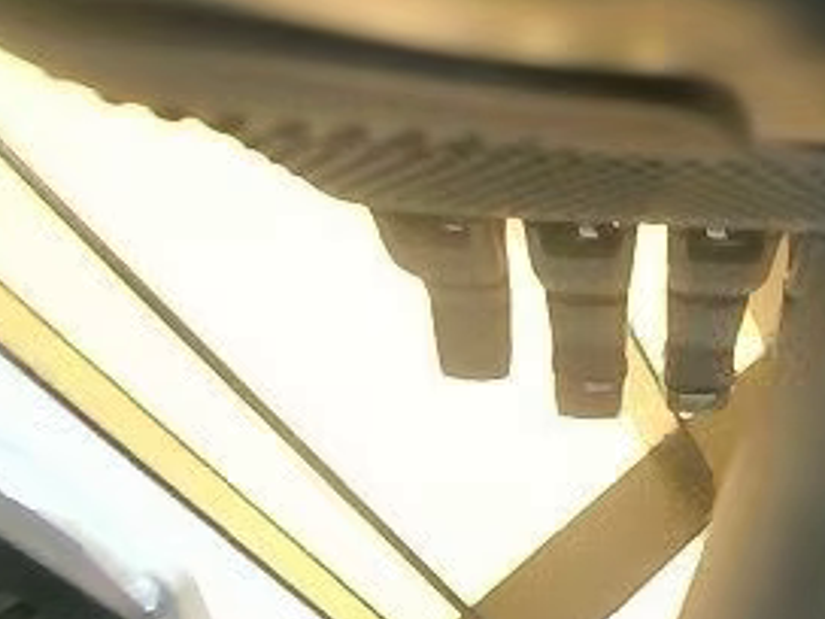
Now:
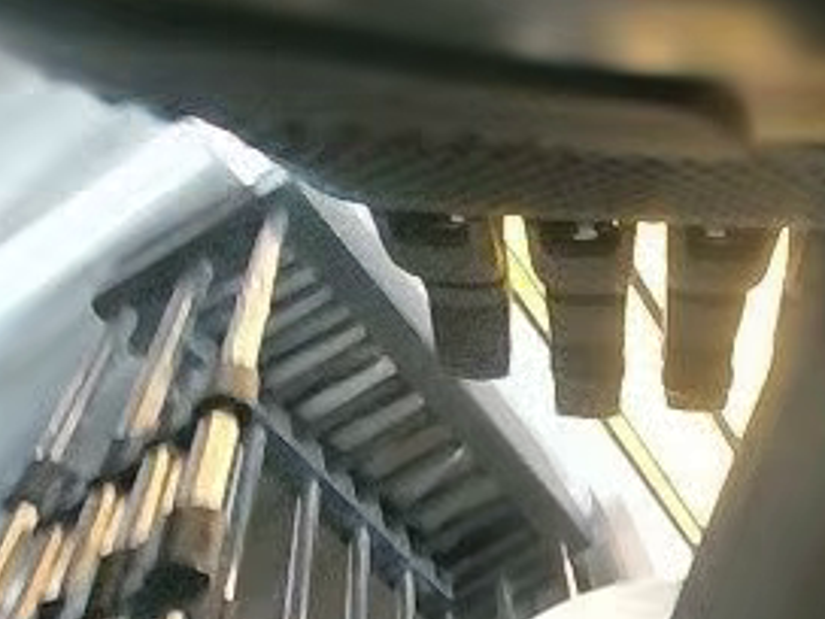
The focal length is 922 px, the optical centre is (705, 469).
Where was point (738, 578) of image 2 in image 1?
on the gripper
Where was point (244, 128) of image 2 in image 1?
on the gripper
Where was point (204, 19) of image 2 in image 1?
on the gripper
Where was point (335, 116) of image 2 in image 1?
on the gripper
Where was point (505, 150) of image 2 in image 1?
on the gripper
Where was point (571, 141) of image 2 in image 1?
on the gripper
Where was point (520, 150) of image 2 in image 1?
on the gripper
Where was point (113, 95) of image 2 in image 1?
on the gripper
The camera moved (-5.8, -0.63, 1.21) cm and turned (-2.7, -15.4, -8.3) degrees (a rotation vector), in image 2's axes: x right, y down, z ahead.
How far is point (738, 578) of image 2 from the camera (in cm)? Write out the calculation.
Match in image 1: it moves with the camera, so can't triangulate
Depth by eye ≈ 6.6 cm
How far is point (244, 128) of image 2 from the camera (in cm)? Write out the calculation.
Match in image 1: it moves with the camera, so can't triangulate
Depth by eye ≈ 6.6 cm
